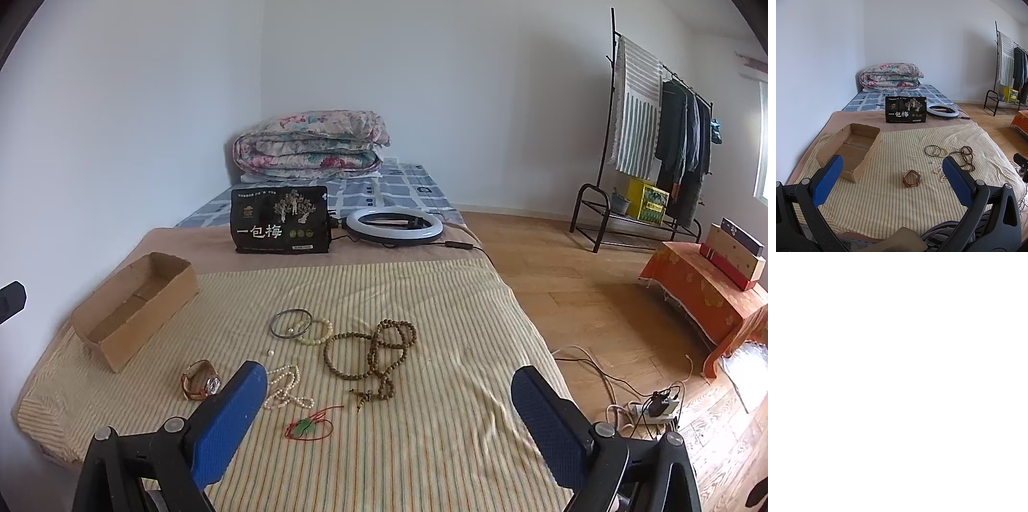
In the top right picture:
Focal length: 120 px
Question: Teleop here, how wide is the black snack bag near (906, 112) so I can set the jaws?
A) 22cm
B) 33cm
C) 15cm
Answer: C

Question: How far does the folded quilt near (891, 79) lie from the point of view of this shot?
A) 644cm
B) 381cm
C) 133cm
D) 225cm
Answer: C

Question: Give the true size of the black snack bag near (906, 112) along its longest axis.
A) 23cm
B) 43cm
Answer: A

